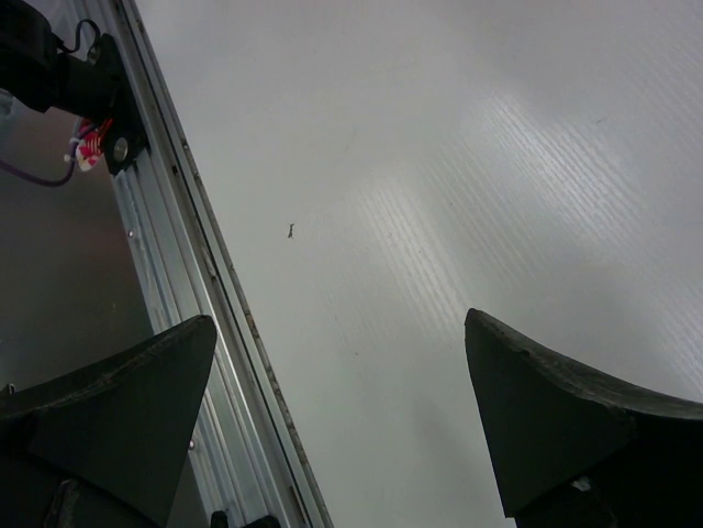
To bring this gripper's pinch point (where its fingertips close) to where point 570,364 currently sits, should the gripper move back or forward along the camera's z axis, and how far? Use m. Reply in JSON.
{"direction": "back", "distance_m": 0.054}

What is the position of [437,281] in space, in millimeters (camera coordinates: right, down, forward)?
(55, 9, 283)

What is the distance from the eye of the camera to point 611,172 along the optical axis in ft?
0.768

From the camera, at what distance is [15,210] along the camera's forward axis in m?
0.678

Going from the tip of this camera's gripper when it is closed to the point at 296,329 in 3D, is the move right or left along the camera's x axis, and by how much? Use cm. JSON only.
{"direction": "left", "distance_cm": 4.0}

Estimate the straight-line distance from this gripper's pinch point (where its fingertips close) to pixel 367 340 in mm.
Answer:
162

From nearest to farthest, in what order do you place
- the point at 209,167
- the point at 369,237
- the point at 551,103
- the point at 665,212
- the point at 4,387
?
1. the point at 665,212
2. the point at 551,103
3. the point at 369,237
4. the point at 209,167
5. the point at 4,387

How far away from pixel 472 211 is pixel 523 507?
20.0cm

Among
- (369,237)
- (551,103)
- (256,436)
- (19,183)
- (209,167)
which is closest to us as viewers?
(551,103)

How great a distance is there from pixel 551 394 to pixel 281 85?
1.194ft

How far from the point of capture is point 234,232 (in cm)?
39.5

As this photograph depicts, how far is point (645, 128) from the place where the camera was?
227mm

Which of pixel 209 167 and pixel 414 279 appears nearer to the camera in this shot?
pixel 414 279

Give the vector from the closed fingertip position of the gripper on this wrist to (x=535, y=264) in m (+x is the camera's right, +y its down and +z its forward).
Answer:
(0.111, -0.021, 0.102)

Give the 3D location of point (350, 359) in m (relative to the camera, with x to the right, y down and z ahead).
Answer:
(-0.002, 0.066, 0.313)

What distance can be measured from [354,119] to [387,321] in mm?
156

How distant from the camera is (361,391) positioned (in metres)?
0.306

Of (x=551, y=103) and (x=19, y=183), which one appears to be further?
(x=19, y=183)

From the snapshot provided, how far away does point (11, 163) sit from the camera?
70.8cm

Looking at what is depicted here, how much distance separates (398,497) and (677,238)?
0.730 ft

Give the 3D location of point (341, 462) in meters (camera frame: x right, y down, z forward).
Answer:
(-0.009, 0.139, 0.308)

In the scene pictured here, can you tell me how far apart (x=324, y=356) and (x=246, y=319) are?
0.091 metres

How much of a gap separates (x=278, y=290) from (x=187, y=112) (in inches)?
9.26

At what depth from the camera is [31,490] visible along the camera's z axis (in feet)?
0.215

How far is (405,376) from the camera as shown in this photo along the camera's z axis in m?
0.288

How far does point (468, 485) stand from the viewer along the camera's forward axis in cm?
25.9

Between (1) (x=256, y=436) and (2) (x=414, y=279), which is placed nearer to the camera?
(2) (x=414, y=279)
